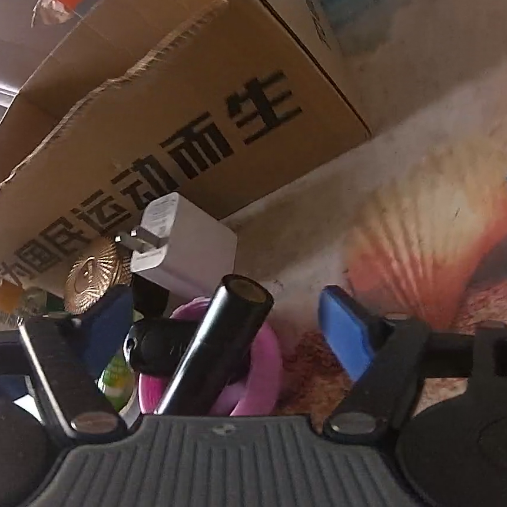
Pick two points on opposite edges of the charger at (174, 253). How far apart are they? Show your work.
Real span ~ 4.8 cm
Opposite edges: (154, 284), (204, 212)
Span in the image = sqrt((204 - 154)**2 + (284 - 212)**2) = 88 px
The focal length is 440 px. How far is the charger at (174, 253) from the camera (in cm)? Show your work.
Distance = focal length * real span / span in the image = 440 * 4.8 / 88 = 24.0 cm
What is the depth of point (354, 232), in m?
0.210
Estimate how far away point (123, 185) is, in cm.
25.5
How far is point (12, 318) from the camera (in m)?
0.297
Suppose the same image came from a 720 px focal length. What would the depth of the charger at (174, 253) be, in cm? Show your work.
Distance = focal length * real span / span in the image = 720 * 4.8 / 88 = 39.3 cm
